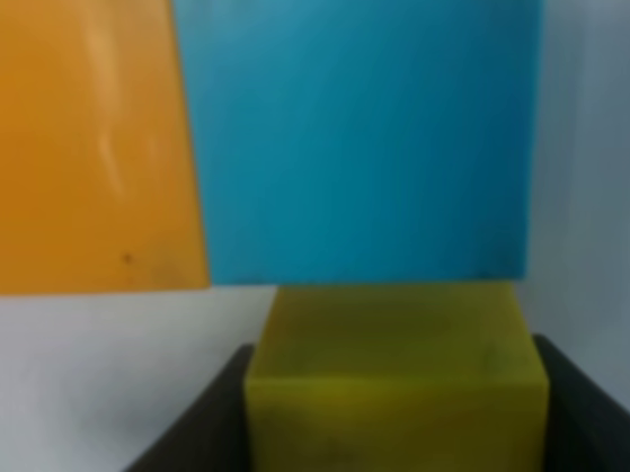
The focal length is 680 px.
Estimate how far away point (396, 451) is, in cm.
10.1
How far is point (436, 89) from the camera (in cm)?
8.0
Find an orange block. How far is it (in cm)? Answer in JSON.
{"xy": [97, 122], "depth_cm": 8.3}
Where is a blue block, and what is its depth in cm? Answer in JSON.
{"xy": [361, 110], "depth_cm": 8.1}
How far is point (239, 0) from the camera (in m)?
0.077
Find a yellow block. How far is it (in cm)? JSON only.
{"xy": [395, 381], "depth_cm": 9.7}
